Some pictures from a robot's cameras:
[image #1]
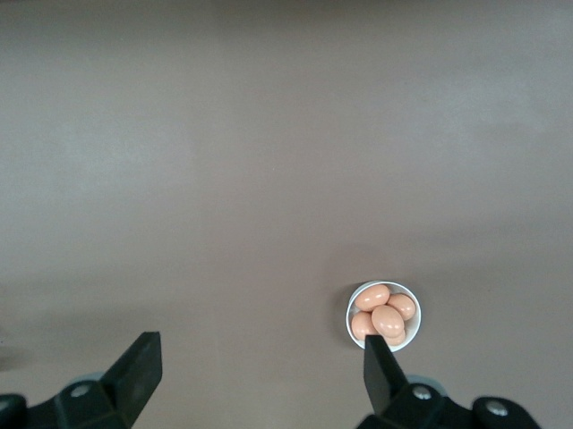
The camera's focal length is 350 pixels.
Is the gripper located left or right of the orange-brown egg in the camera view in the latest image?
left
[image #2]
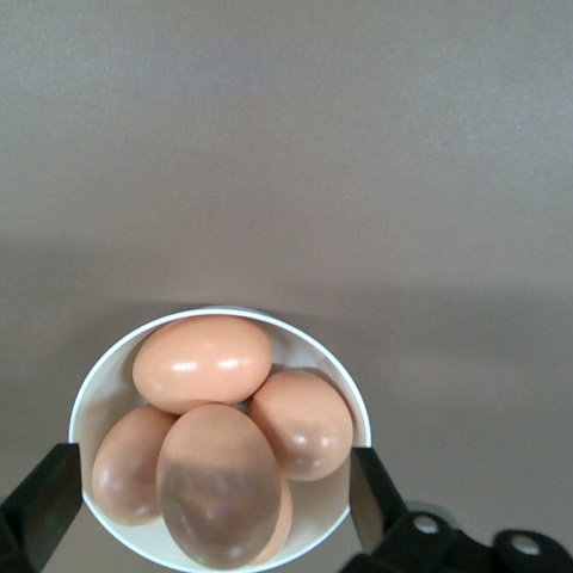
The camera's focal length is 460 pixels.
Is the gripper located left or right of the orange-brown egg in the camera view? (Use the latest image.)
right
